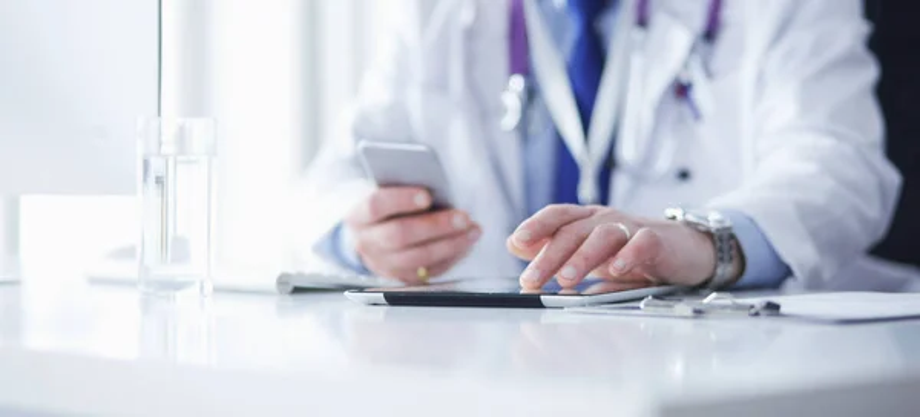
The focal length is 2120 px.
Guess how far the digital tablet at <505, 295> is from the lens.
1.36 metres
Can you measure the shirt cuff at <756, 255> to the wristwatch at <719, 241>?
0.07 metres
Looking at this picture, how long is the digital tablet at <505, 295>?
0.22 metres
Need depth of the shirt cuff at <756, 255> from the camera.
1.76 metres
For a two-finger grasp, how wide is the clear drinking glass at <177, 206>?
0.06 metres
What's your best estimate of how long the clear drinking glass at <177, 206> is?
0.13 metres
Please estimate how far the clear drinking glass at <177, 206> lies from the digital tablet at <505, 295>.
0.31 metres
